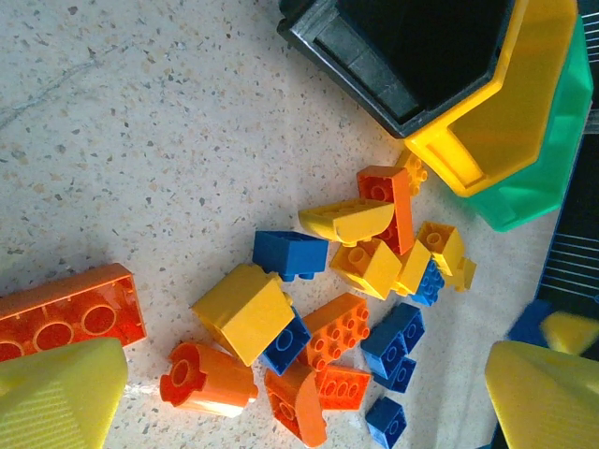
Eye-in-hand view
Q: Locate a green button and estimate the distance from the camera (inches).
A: There isn't a green button in this view.
Q: Find the black bin and give the pixel.
A: (412,47)
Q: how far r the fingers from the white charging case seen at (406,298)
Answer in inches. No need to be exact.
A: There isn't a white charging case in this view.
Q: Locate a long orange brick with one point.
A: (65,313)
